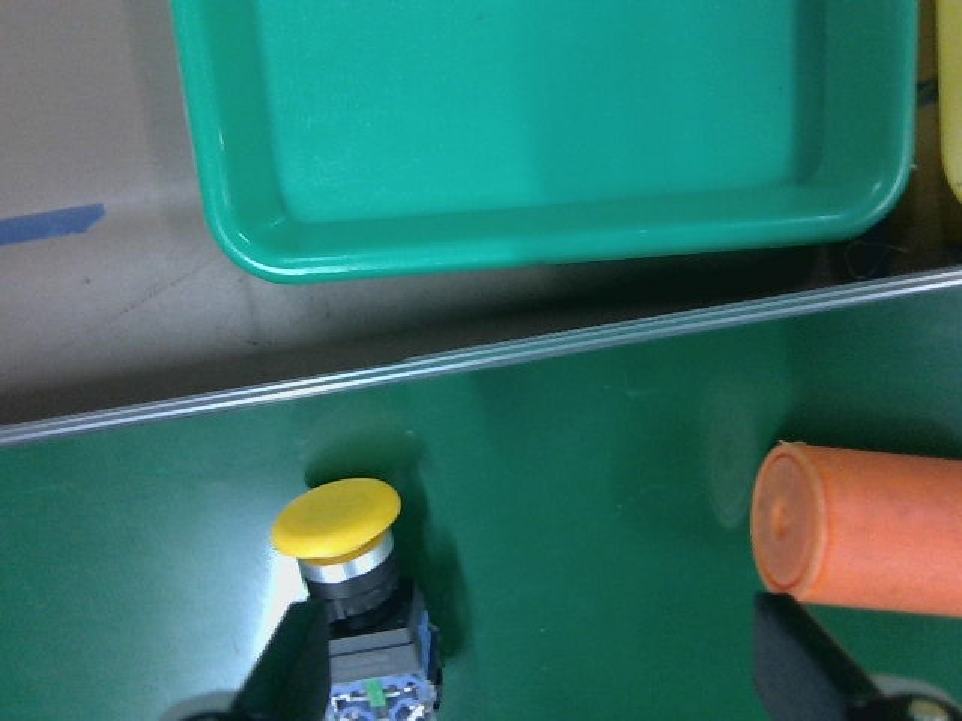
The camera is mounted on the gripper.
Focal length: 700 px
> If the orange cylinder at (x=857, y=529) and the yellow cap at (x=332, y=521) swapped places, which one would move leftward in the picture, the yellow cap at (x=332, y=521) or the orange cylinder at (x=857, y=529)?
the orange cylinder
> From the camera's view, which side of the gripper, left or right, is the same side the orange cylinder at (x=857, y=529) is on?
right
